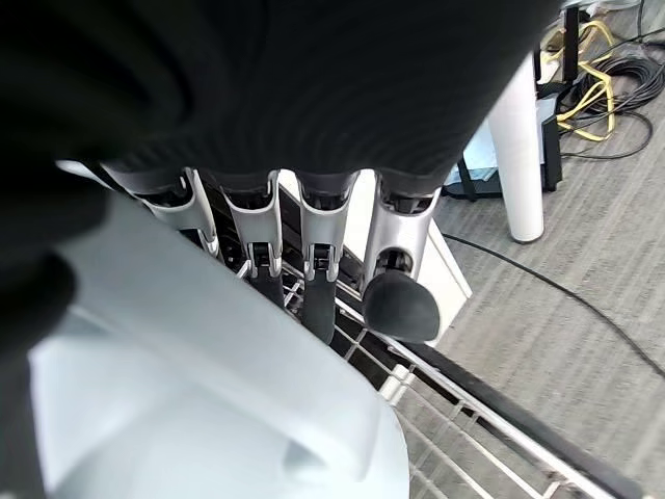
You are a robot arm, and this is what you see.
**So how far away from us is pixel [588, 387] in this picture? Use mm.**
approximately 520 mm

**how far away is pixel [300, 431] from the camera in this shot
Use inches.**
approximately 3.9 in

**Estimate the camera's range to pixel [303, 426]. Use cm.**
approximately 10.0 cm

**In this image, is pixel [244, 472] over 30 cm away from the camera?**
no

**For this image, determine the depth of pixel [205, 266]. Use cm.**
approximately 8.8 cm

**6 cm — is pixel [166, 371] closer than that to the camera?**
no

